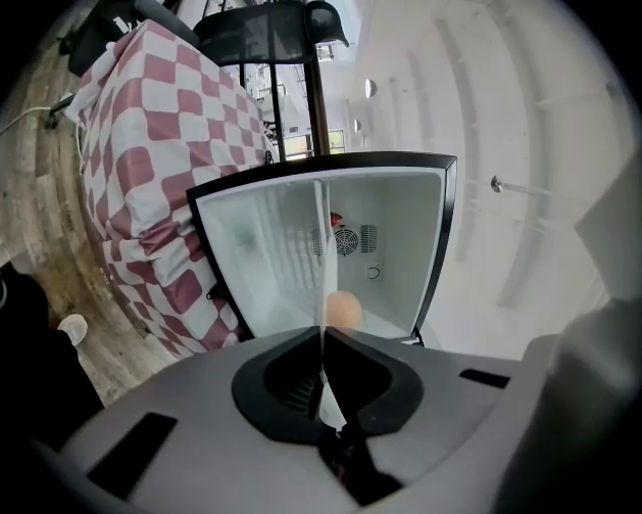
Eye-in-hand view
What's the distance from my viewpoint to point (224, 235)?
(A) 48.5cm (B) 81.6cm (C) 28.9cm (D) 17.2cm
Answer: C
Can you tell if point (257, 243) is more than 30cm away from the camera?
(A) Yes (B) No
Answer: A
Can you tell how far point (218, 170) is from the camera?
(A) 32.2cm (B) 67.1cm
Answer: A
Let me know the depth of point (263, 278).
(A) 67.2cm (B) 44.7cm
Answer: B
Looking at this photo, is point (312, 114) or point (181, 287) farther from where the picture was taken?
(A) point (181, 287) (B) point (312, 114)
Answer: B
